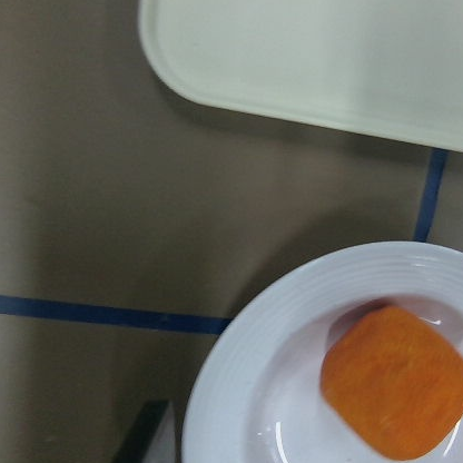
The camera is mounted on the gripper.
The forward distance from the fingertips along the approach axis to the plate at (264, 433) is 0.121 meters.
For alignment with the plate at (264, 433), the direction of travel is left.
